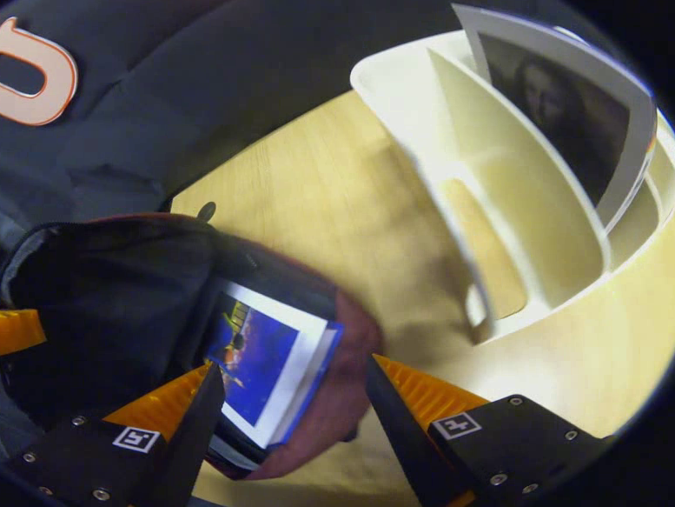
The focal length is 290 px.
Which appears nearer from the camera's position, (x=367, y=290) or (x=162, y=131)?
(x=367, y=290)

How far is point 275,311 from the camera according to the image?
27.8 centimetres

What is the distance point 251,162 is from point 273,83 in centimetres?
19.5

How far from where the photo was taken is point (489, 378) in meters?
0.235

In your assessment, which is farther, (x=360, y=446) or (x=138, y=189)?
(x=138, y=189)

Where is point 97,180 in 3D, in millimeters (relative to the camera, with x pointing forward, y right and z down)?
(470, -564, -205)

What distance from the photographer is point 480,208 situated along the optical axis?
29.4cm

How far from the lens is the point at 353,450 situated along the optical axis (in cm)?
27.8

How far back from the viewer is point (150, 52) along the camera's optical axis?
24.1 cm

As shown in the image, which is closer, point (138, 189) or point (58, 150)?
point (58, 150)

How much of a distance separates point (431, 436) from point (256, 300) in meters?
0.255

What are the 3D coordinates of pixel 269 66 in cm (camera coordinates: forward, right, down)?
(35.8, -9.2, -35.1)

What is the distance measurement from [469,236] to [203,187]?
0.556 m

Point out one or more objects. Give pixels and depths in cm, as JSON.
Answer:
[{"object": "blue-covered book", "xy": [265, 360], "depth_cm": 26.0}]

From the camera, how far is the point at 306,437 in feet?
0.767

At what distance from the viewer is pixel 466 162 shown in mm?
300

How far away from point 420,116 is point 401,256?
178mm

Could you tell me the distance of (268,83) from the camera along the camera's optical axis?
394mm
